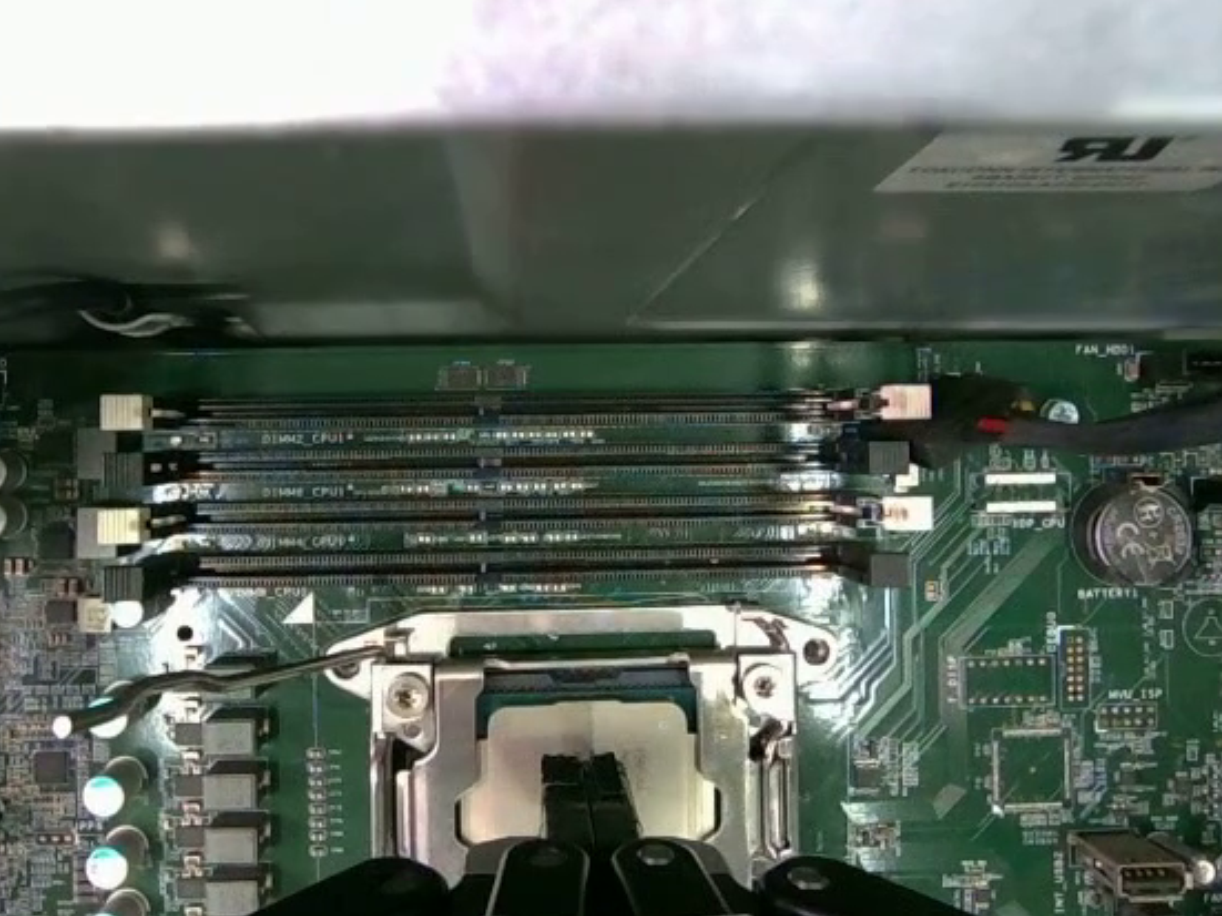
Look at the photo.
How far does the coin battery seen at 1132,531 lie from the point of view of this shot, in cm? Depth: 17.4 cm.
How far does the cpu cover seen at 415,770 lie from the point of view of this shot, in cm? Depth: 16.7 cm.
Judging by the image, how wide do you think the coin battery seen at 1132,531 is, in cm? Somewhere near 2.3 cm.
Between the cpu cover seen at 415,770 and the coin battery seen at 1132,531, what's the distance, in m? Straight line: 0.149 m.
